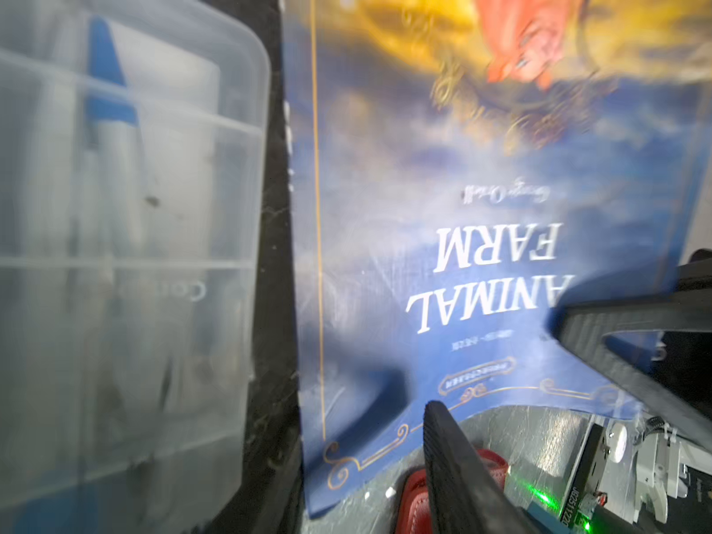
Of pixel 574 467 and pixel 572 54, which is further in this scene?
pixel 574 467

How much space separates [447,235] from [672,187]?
0.278ft

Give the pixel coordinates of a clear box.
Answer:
(102, 277)

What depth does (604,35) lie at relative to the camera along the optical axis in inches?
3.23

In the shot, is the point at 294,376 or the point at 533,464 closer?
the point at 294,376

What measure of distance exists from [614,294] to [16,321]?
15.8 cm

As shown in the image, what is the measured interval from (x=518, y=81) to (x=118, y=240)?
0.10 metres

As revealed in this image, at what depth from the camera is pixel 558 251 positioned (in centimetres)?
9.9

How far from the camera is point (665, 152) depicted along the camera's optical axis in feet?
0.31

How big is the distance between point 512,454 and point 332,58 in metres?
0.24

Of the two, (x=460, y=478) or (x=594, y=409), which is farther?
(x=594, y=409)

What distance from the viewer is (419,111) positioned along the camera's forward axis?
0.237ft

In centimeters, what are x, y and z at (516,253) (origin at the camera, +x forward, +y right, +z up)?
(9.6, 5.3, 0.4)

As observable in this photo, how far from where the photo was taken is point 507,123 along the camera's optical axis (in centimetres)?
8.2

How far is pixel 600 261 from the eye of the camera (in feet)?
0.33

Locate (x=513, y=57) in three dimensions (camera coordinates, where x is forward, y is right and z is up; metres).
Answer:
(0.076, 0.042, 0.053)

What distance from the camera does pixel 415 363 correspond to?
0.311 ft

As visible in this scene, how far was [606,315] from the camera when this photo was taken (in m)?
0.10
